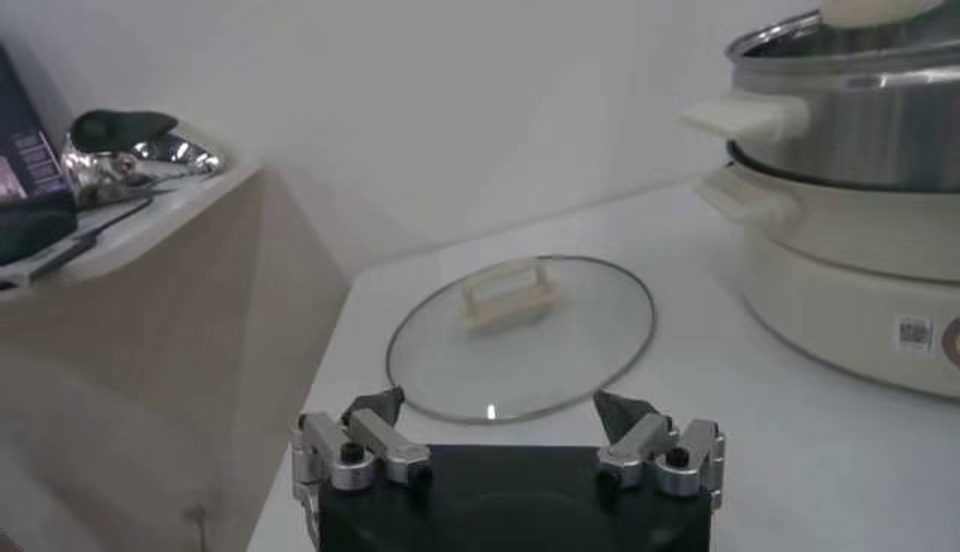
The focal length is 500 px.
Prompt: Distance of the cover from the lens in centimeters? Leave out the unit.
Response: 49.6

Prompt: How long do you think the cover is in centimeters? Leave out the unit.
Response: 27.3

